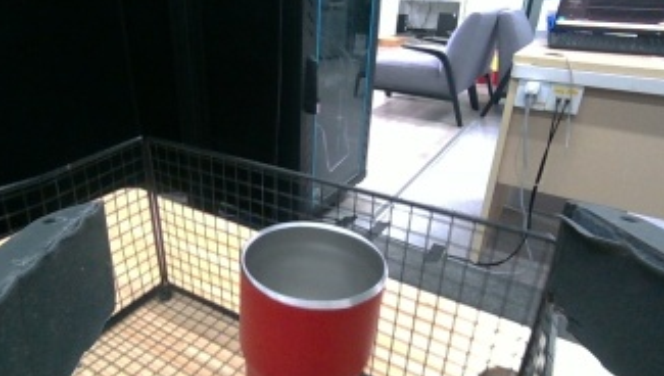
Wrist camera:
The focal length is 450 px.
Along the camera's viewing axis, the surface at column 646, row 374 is 0.073 metres out.
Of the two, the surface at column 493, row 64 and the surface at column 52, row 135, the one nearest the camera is the surface at column 52, row 135.
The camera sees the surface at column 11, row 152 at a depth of 1.052 metres.
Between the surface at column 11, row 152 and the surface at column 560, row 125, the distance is 1.528 metres.
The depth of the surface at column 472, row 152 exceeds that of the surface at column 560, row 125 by 1.293 metres.
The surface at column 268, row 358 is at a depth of 0.242 metres.
